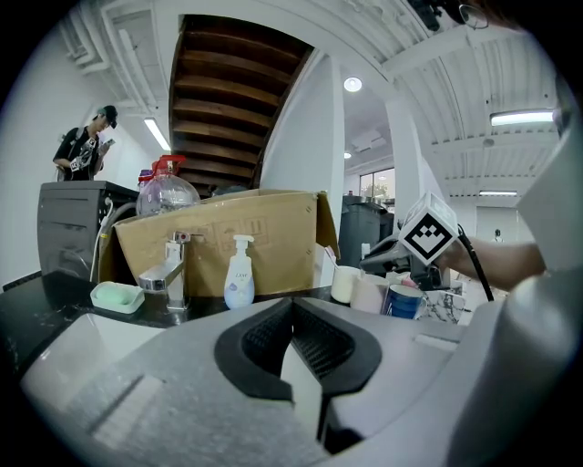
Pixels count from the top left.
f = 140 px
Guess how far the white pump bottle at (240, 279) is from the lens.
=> Maybe 26.8 cm.
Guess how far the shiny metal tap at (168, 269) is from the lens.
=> Maybe 17.3 cm.
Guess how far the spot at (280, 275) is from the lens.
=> Maybe 37.9 cm.
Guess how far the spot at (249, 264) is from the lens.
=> Maybe 28.9 cm.
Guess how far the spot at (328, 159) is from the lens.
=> Maybe 76.2 cm.
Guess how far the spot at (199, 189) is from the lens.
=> Maybe 188.9 cm.
